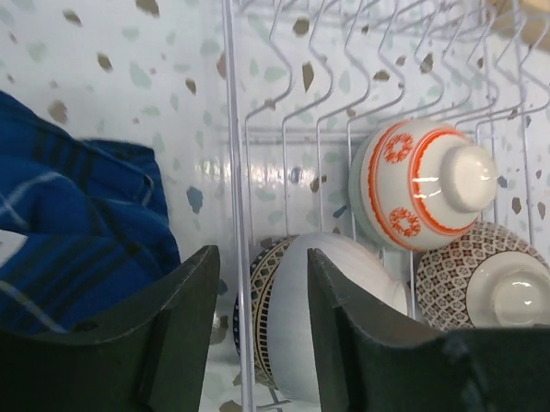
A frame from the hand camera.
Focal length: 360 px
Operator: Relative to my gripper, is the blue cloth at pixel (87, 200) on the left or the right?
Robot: left
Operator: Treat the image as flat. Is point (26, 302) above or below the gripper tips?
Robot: below
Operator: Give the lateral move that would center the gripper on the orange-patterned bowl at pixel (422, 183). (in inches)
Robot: 4.3 inches right
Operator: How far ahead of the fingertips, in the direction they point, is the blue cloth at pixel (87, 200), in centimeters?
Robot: 3.5 centimeters
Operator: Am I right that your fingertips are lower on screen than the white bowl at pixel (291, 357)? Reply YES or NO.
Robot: NO
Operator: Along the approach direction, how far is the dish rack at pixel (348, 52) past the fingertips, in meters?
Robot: 0.244 meters
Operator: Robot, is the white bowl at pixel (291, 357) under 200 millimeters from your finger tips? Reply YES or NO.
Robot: YES
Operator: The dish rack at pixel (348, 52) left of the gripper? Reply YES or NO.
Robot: NO
